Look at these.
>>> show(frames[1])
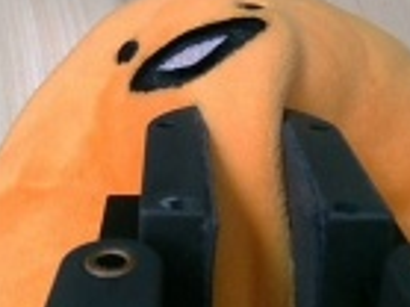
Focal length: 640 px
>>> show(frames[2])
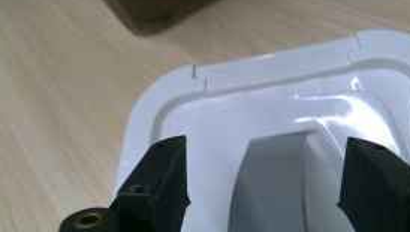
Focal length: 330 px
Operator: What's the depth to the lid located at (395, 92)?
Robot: 15 cm.
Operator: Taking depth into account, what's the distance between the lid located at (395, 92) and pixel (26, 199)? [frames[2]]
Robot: 21 cm.
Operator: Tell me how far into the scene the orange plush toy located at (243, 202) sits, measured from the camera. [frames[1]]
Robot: 9 cm.
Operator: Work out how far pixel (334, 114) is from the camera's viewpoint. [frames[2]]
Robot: 16 cm.
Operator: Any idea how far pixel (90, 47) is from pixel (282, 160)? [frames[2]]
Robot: 19 cm.
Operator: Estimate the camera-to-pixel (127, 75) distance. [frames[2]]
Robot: 22 cm.
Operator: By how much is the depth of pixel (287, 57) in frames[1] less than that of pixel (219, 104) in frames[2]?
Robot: 6 cm.
